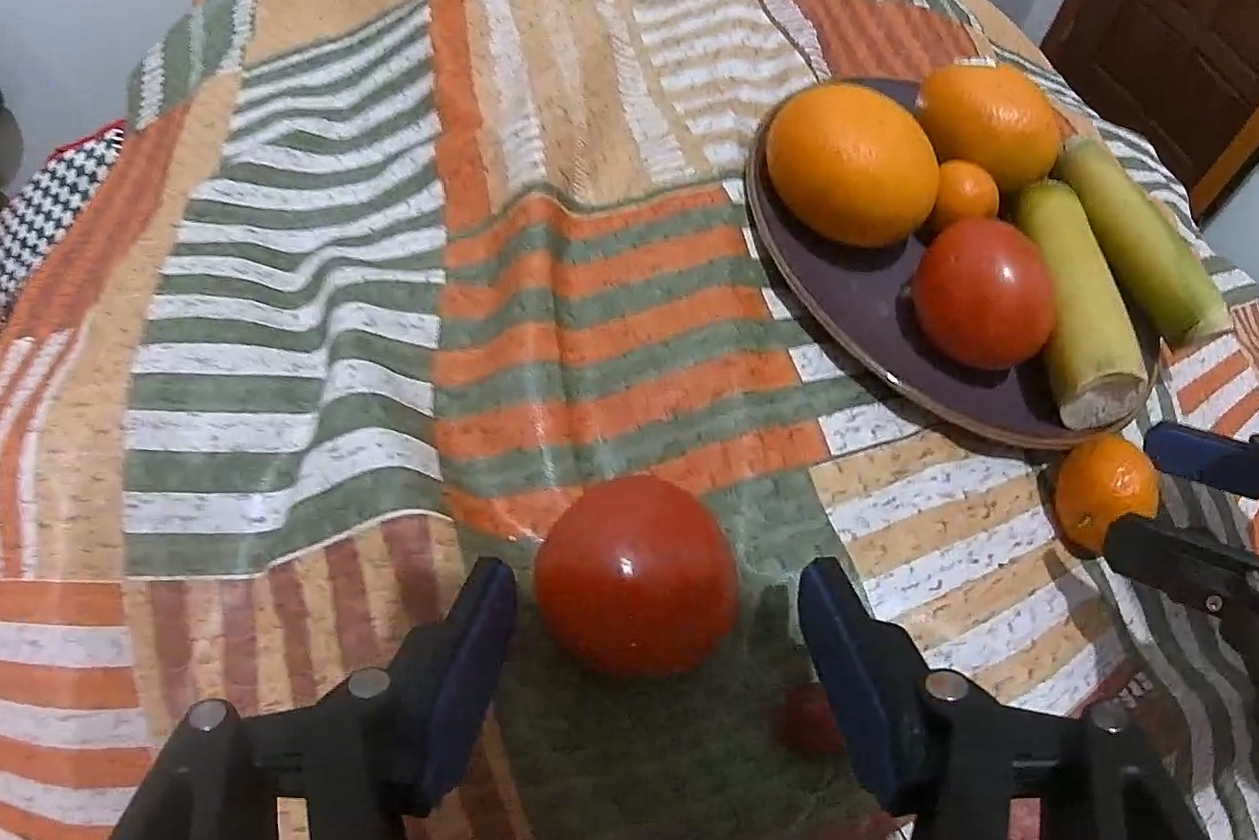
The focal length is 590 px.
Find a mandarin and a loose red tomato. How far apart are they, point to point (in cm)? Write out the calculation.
Mandarin: pixel (1104, 492), depth ≈ 13.7 cm
Loose red tomato: pixel (636, 575), depth ≈ 11.7 cm
Gap across the image ≈ 13.7 cm
Depth gap = 13.7 - 11.7 = 2.0 cm
Straight-line distance = √(gap across the image² + depth gap²) = √(13.7² + 2.0²) = 13.8 cm
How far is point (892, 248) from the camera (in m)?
0.206
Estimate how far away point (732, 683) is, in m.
0.138
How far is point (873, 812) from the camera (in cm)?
11.8
